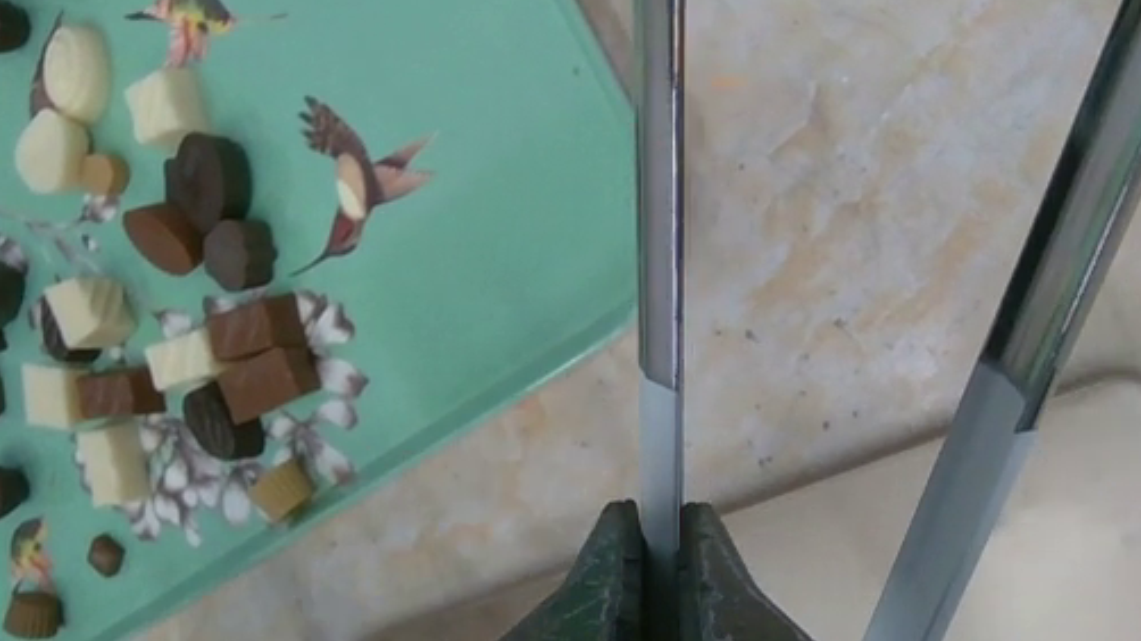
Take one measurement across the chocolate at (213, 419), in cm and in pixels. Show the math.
Real span ~ 3.6 cm
Edge pixels: (185, 396), (256, 456)
Apparent span = sqrt((256 - 185)**2 + (456 - 396)**2) = 93 px
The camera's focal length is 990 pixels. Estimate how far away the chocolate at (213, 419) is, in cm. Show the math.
Distance from the camera = focal length * real span / apparent span = 990 * 3.6 / 93 = 38.3 cm
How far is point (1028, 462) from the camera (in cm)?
28.6
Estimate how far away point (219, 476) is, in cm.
41.0
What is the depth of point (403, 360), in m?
0.365
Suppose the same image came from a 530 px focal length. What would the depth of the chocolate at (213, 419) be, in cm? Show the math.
Distance from the camera = focal length * real span / apparent span = 530 * 3.6 / 93 = 20.5 cm
